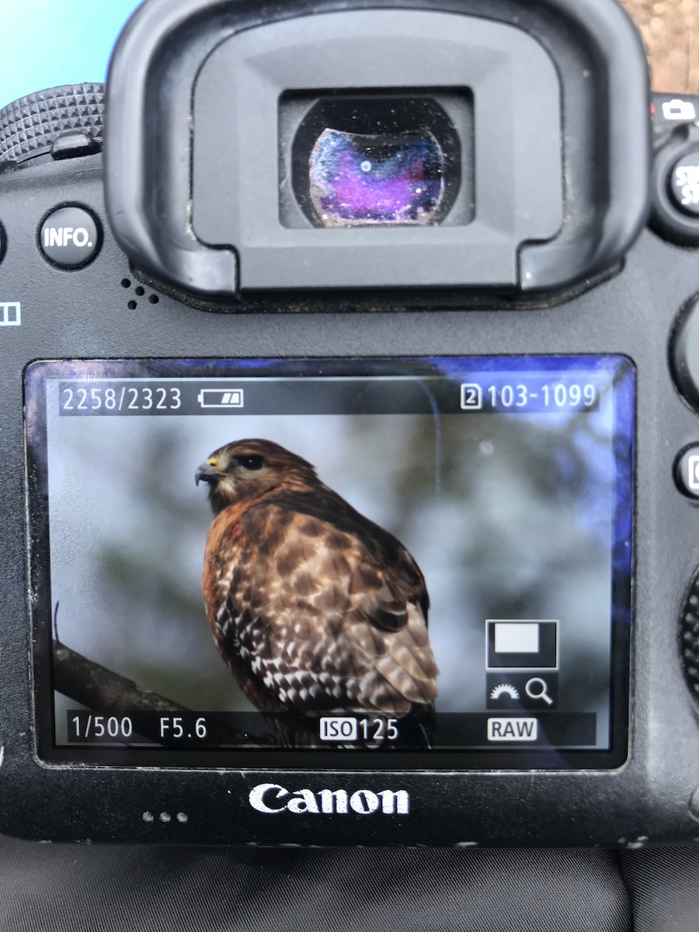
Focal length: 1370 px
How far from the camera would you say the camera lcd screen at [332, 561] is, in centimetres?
approx. 15.4 cm

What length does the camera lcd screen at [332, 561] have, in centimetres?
approx. 6.7 cm

